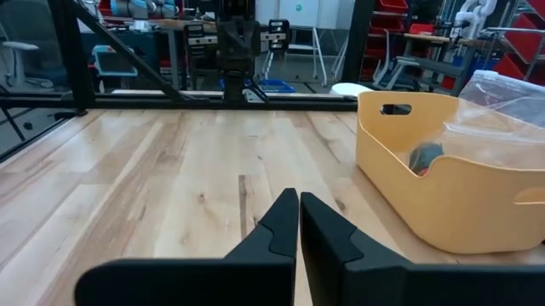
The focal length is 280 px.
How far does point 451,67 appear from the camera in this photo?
2.993 meters

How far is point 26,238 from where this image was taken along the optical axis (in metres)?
0.290

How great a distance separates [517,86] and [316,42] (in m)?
4.716

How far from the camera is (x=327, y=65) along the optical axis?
4890 millimetres

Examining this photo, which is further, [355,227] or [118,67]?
[118,67]

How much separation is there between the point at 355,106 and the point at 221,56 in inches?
16.51

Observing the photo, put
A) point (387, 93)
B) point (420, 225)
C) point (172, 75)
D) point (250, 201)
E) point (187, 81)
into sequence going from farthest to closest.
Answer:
point (187, 81)
point (172, 75)
point (387, 93)
point (250, 201)
point (420, 225)

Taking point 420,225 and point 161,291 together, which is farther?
point 420,225

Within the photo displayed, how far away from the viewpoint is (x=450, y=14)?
12.102ft

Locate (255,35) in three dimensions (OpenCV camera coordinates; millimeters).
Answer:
(-33, -203, 465)

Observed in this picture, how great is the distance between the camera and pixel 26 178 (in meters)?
0.388

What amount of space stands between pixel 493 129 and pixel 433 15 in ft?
14.590

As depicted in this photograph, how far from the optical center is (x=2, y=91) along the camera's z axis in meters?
0.669

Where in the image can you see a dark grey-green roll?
[426,158]

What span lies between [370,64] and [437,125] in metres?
4.055

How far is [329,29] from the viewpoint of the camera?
183.72 inches

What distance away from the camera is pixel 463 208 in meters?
0.264

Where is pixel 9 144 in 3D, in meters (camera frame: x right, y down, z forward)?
(-0.496, -0.020, 0.511)
